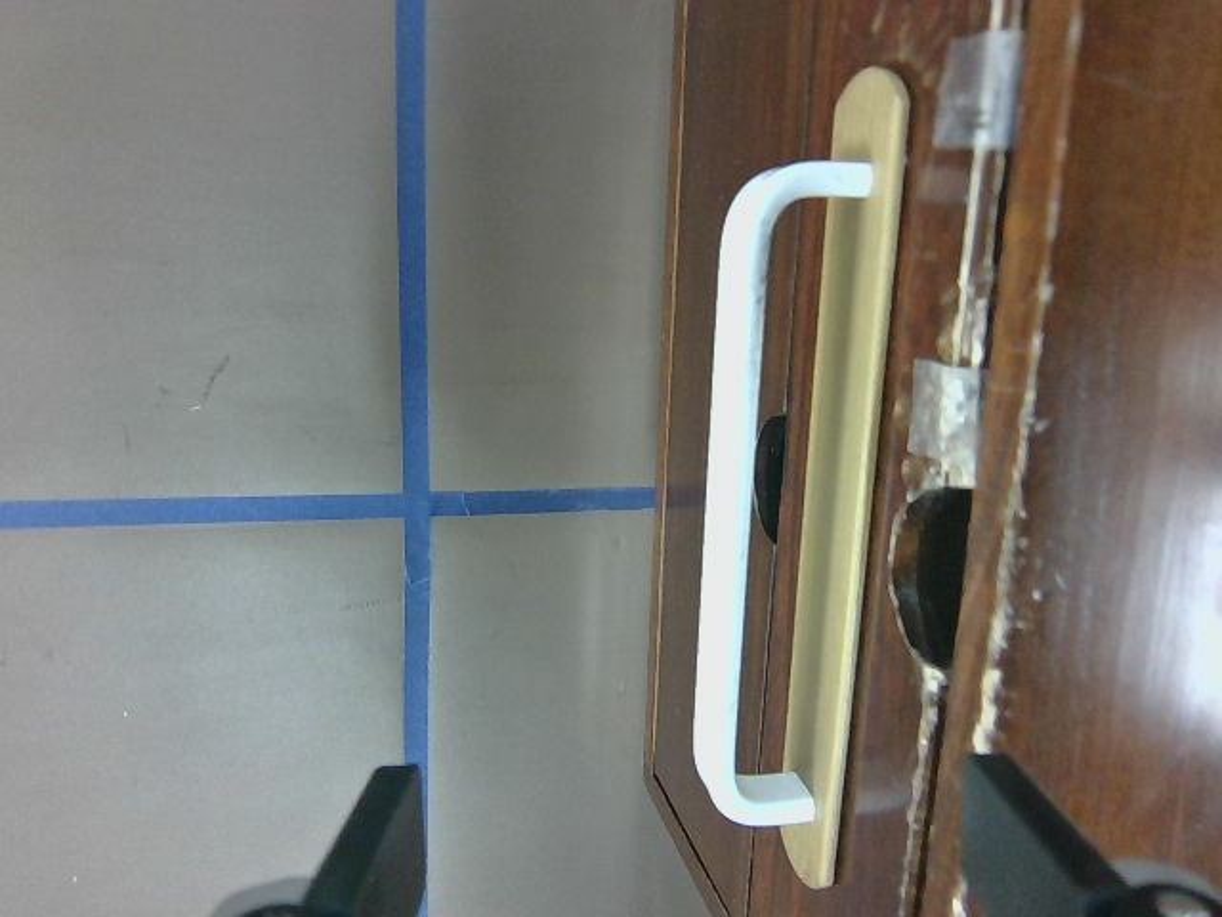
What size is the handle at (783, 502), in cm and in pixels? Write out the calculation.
Actual size: about 16.5 cm
Edge pixels: (754, 826), (815, 164)
Size in the image = sqrt((815 - 754)^2 + (826 - 164)^2) = 665 px
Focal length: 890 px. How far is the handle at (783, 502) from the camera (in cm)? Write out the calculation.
Depth = focal length * actual size / size in the image = 890 * 16.5 / 665 = 22.1 cm
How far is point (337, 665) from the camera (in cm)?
36.0
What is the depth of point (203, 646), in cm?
34.4
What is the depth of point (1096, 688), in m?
0.184
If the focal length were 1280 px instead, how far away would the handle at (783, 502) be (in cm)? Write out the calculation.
Depth = focal length * actual size / size in the image = 1280 * 16.5 / 665 = 31.8 cm
